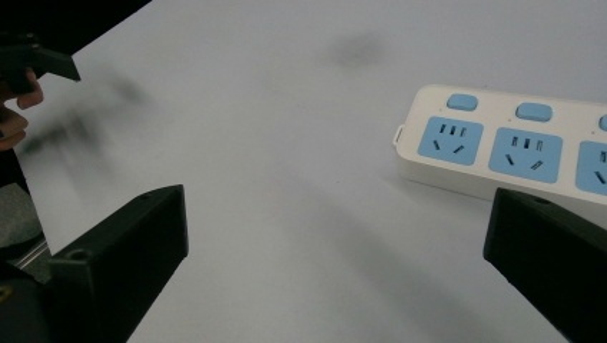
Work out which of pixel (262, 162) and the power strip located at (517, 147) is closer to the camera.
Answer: the power strip located at (517, 147)
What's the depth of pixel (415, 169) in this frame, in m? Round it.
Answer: approx. 0.21 m
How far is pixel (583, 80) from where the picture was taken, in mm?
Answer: approx. 227 mm
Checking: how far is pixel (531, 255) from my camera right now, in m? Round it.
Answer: approx. 0.08 m
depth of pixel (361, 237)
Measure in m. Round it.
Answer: approx. 0.21 m
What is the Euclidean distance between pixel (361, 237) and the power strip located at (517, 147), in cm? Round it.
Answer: approx. 11 cm
